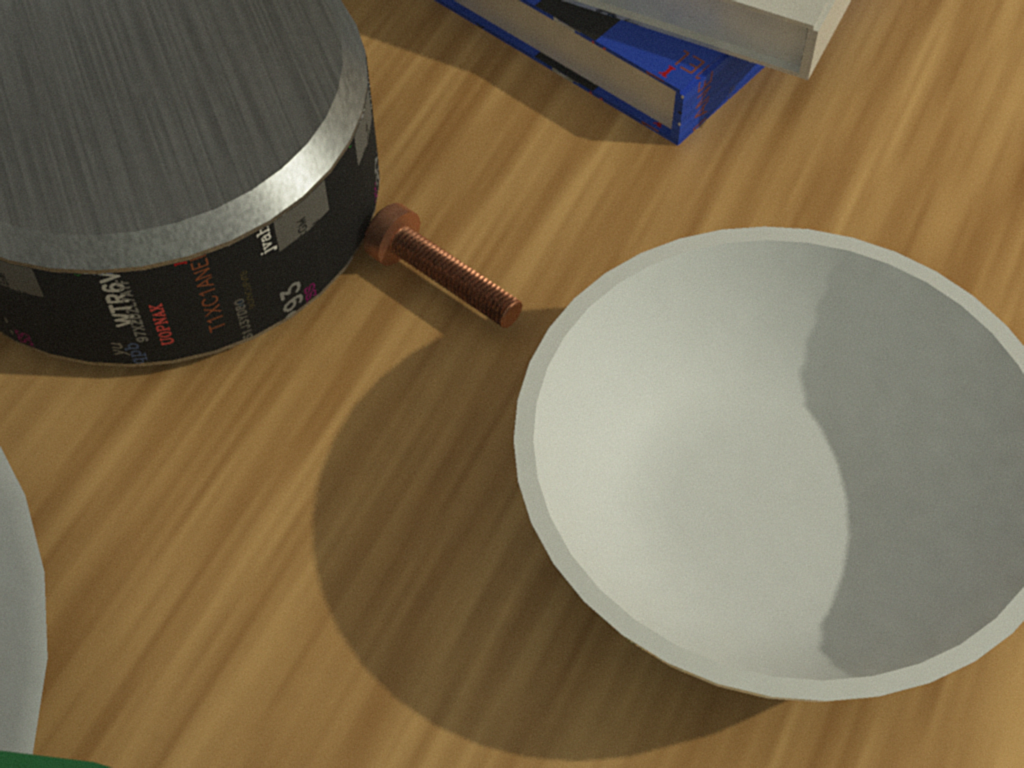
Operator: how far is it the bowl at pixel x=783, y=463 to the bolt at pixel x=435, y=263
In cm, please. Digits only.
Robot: 7.2
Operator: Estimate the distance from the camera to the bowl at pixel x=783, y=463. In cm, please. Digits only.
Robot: 25.1
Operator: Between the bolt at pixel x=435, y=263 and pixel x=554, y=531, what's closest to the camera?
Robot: pixel x=554, y=531
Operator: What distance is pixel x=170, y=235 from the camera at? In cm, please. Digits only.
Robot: 24.1
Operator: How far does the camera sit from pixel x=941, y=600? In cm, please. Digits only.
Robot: 22.9
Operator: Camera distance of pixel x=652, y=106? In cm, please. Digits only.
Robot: 29.9
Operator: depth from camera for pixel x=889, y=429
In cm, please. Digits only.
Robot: 25.2
